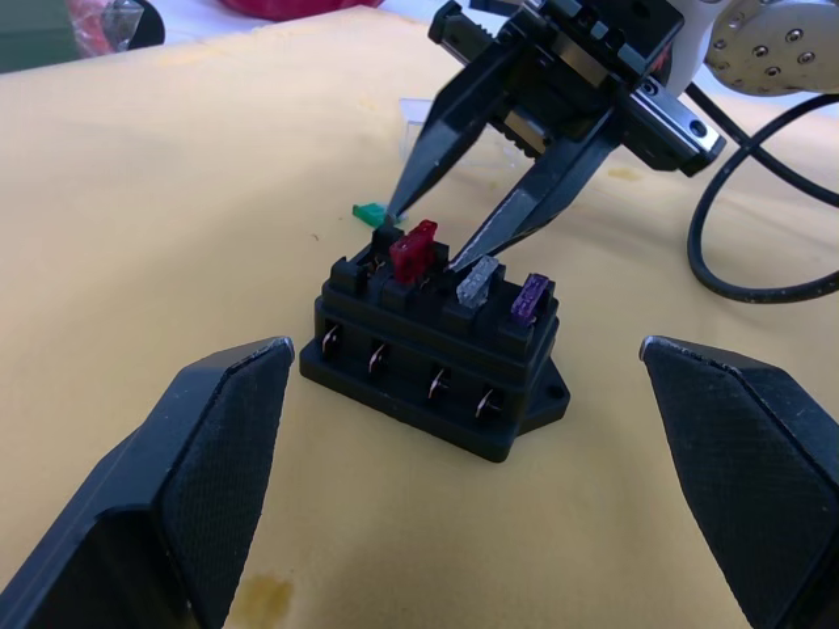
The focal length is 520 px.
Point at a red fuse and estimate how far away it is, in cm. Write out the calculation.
Position in the image: (412, 252)
Opposite edges: (403, 235), (428, 266)
Span in pixels = √((428 − 403)² + (266 − 235)²) = 40 px
Actual span ≈ 1.1 cm
Distance from the camera = focal length × actual span / span in pixels = 520 × 1.1 / 40 = 14.3 cm
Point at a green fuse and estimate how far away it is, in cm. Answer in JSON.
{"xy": [371, 212], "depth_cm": 22.3}
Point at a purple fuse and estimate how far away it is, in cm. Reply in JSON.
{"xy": [526, 304], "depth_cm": 13.1}
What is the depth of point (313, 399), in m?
0.15
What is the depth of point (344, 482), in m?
0.13
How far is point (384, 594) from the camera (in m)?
0.11
